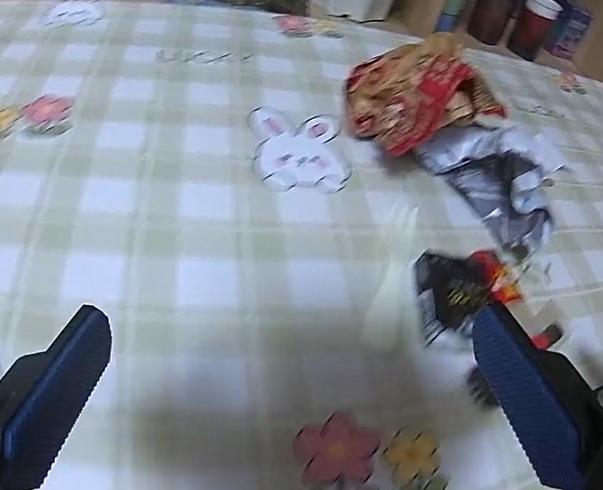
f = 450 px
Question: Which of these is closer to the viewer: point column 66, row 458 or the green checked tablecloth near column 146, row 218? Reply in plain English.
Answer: Point column 66, row 458 is nearer the lens.

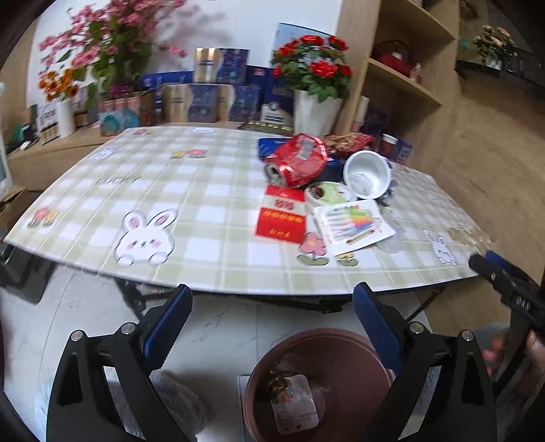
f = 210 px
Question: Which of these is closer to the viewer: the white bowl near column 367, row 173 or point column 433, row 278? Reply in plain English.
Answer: Point column 433, row 278 is nearer the lens.

